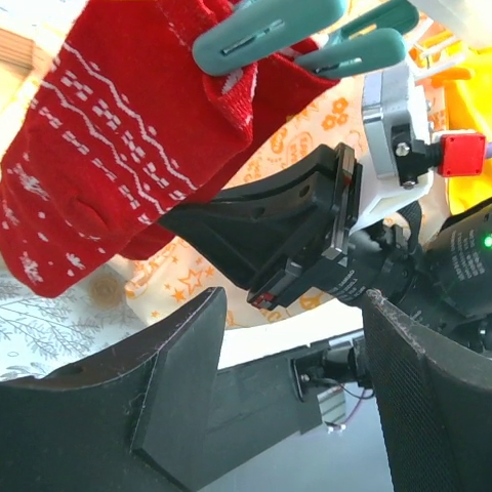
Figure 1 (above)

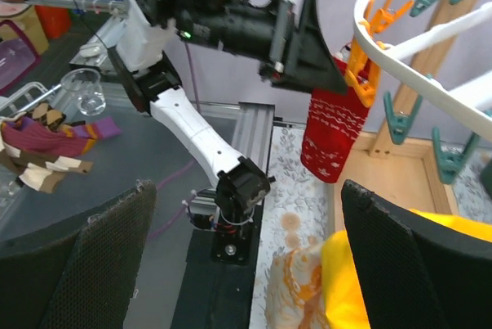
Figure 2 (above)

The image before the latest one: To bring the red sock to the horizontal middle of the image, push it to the right.
